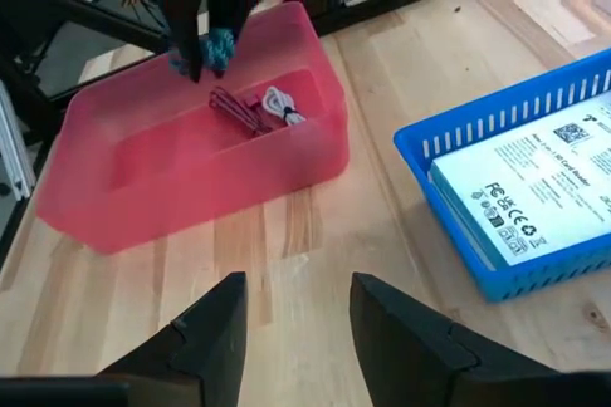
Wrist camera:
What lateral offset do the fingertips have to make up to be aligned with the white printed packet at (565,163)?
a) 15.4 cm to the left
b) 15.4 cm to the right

b

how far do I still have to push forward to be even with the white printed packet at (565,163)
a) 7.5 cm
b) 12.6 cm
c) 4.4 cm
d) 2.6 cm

b

